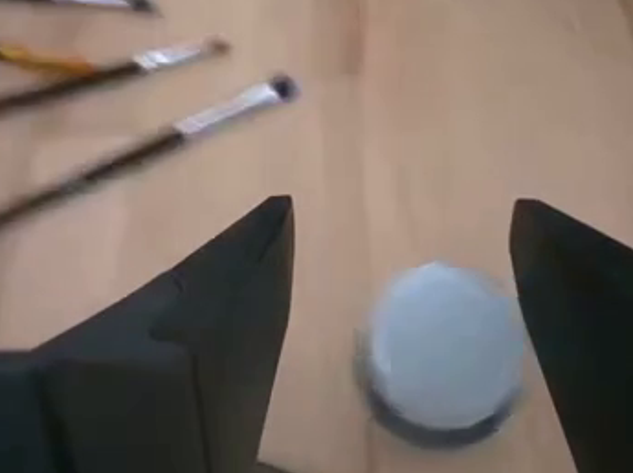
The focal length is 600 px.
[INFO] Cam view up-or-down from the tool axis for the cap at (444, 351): down
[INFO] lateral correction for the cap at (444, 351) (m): right by 0.017
